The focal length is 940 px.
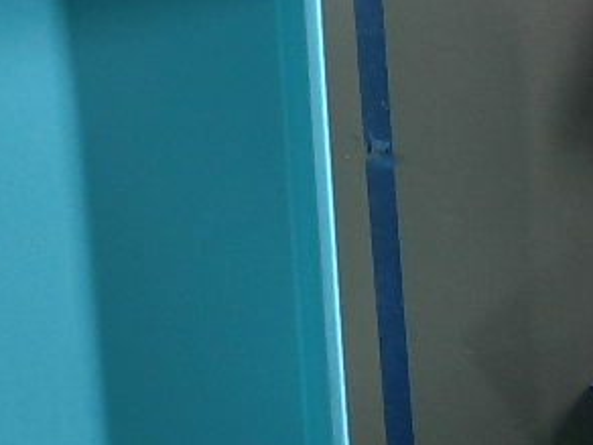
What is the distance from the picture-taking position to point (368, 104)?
33.3 cm

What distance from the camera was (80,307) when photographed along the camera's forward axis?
0.342 meters

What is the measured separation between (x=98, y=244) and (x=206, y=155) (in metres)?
0.051

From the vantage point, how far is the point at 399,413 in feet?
1.153

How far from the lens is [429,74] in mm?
331

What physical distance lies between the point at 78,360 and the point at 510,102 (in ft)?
0.595

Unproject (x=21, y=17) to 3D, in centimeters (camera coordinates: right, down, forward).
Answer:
(-9.6, -7.2, 32.5)

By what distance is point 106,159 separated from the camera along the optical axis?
0.334 meters

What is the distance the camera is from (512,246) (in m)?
0.341

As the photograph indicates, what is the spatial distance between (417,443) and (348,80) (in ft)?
0.446

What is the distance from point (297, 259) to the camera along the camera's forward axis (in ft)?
1.098

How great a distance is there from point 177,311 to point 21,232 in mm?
63

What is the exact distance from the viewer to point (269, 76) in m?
0.330

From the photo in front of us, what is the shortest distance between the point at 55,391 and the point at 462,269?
0.508 ft

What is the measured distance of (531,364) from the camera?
1.143ft

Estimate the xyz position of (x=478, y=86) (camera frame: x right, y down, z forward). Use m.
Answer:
(0.064, -0.048, 0.332)

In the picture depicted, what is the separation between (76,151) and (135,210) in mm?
30

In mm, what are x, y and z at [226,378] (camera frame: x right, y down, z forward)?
(-26, 57, 347)
